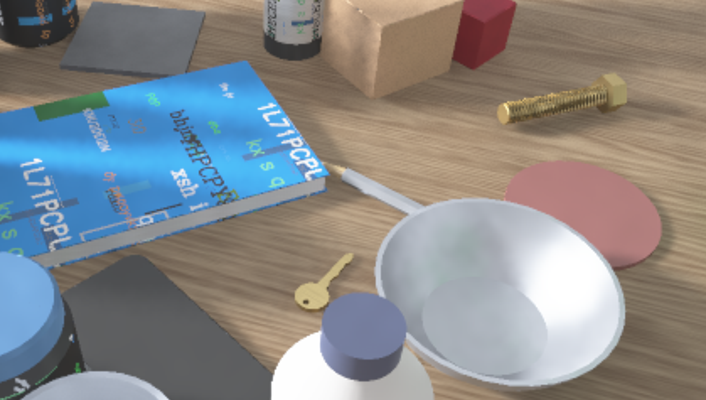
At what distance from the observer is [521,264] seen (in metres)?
0.485

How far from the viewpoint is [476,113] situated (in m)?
0.616

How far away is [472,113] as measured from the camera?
0.616 m

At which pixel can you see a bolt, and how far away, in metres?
(597, 97), 0.616 metres

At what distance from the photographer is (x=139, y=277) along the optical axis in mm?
455

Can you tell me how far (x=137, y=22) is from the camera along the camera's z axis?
0.660 m

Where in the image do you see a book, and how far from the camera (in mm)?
(137, 164), 516 mm

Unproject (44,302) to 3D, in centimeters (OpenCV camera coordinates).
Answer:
(-12.3, 4.1, 31.3)

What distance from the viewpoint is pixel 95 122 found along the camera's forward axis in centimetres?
54.4

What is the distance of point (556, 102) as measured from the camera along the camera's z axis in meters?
0.604

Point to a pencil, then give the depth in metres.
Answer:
(373, 189), 0.530 metres

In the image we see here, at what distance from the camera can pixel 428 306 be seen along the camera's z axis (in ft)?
1.527
